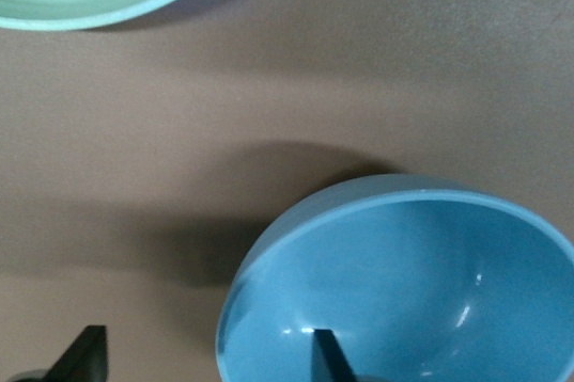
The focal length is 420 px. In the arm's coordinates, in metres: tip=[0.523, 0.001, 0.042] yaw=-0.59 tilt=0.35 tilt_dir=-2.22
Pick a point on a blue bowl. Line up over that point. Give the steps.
Blue bowl: pixel (424, 291)
Spot straight below the gripper: (216, 281)
Error right in the image ≈ 0.101 m
Error up in the image ≈ 0.000 m
Image right, in the arm's axes = (cos(yaw), sin(yaw)) = (cos(-0.59), sin(-0.59)) = (0.831, -0.556)
Image up, in the arm's axes = (-sin(yaw), cos(yaw)) = (0.556, 0.831)
Move = error right × image right + error up × image up = 0.101 × (0.831, -0.556) + 0.000 × (0.556, 0.831) = (0.084, -0.056) m
Target = tip + move = (0.523, 0.001) + (0.084, -0.056) = (0.607, -0.055) m
Length of the move = √(0.084² + (-0.056)²) = 0.101 m
Already lined up (within 0.02 m)? 0.101 ≥ 0.02, so no
